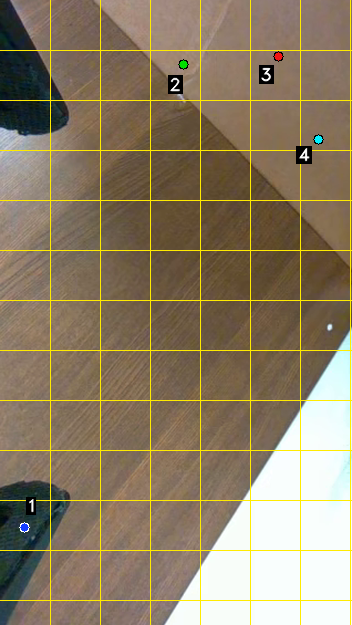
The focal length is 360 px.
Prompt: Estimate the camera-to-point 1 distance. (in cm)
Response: Around 7.7 centimeters.

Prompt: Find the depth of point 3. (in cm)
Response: Around 39.7 centimeters.

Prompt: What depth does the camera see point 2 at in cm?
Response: Around 48.3 centimeters.

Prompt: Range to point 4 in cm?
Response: Around 44.7 centimeters.

